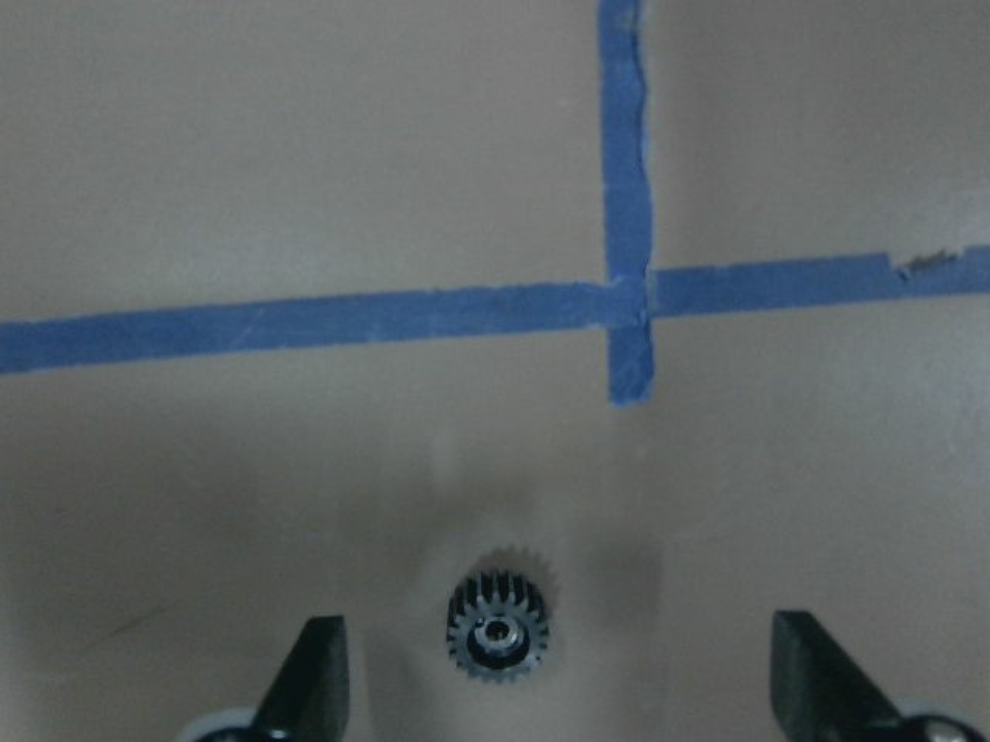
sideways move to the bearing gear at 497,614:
Left: 0.013 metres
